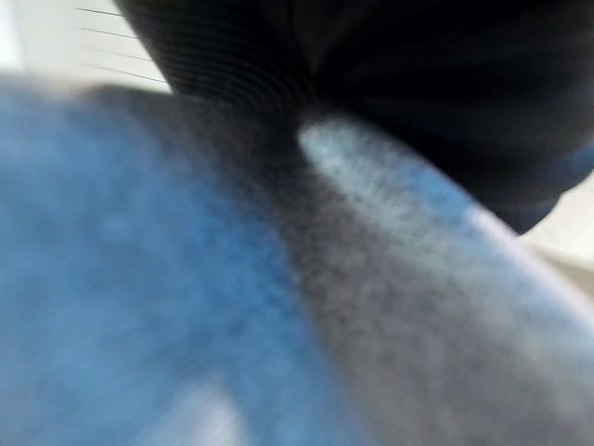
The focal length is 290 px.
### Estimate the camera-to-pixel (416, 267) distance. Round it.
0.06 m

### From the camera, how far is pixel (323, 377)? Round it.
0.06 m

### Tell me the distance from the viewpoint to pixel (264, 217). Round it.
0.06 m

